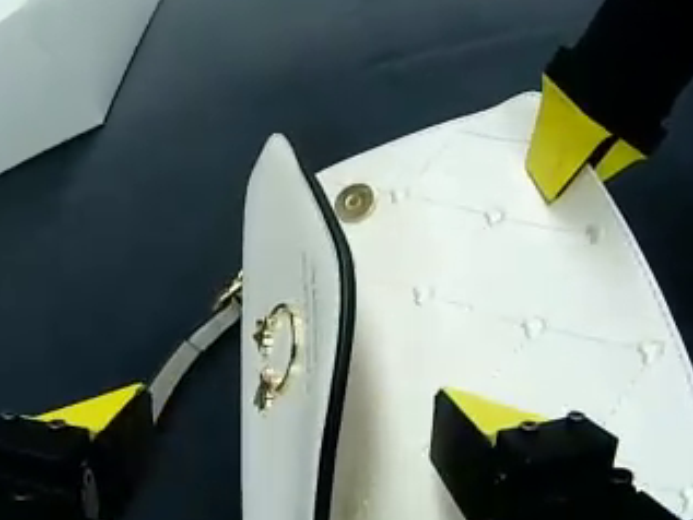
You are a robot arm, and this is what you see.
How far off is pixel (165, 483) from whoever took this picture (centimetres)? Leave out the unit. 19.3
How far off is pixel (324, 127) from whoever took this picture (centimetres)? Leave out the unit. 30.1
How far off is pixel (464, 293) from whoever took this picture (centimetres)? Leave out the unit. 15.1
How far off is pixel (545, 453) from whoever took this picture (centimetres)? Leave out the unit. 7.4
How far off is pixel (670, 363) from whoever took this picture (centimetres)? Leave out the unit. 11.6
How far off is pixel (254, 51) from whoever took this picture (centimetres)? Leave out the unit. 38.6
